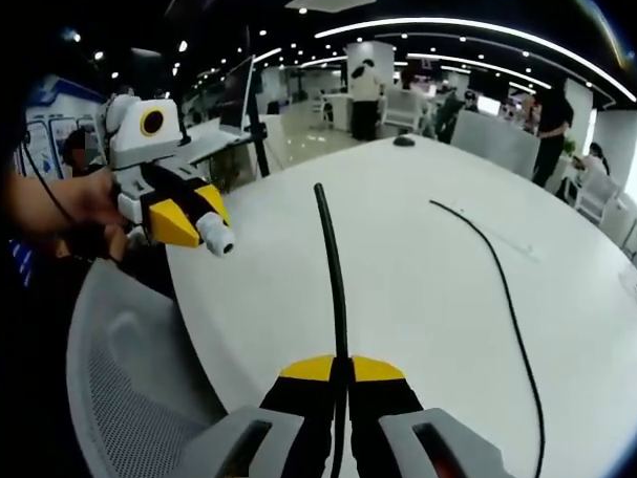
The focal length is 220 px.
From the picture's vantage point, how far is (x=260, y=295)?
0.324 meters

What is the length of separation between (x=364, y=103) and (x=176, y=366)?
3.692 m

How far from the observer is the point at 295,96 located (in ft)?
15.961

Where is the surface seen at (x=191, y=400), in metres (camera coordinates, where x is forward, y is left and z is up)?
(0.196, 0.171, -0.206)

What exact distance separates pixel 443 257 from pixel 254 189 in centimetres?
51.0

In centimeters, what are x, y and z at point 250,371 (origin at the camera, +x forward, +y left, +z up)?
(23.2, 8.8, -16.3)

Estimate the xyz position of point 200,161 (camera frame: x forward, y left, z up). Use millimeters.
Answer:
(515, 318, 209)

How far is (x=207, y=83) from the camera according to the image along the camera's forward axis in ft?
12.292

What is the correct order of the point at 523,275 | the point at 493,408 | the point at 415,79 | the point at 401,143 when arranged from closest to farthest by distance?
the point at 493,408 < the point at 523,275 < the point at 401,143 < the point at 415,79

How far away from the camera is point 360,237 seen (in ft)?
1.339

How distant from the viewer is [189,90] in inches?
140.39

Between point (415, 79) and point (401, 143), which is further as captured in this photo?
point (415, 79)

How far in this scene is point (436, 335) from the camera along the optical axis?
0.242m

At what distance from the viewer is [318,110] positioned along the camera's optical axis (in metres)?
4.263

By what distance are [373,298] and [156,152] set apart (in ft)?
1.069

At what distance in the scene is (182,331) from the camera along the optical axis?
0.944 feet

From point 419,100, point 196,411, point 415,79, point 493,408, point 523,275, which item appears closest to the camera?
point 493,408

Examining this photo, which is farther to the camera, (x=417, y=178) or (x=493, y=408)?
(x=417, y=178)

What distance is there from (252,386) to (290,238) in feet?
0.895

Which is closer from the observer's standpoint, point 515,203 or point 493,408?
point 493,408

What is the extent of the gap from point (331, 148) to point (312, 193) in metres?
2.798

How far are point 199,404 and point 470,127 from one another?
1347mm

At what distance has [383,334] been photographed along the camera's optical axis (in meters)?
0.257
